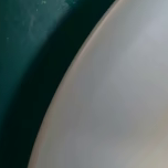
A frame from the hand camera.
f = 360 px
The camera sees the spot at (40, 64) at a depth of 10.0 centimetres.
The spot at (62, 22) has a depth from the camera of 10.0 centimetres.
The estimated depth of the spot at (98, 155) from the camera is 10.4 centimetres.
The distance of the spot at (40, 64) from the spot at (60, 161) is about 2.8 centimetres.
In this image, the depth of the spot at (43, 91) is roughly 10.2 centimetres.
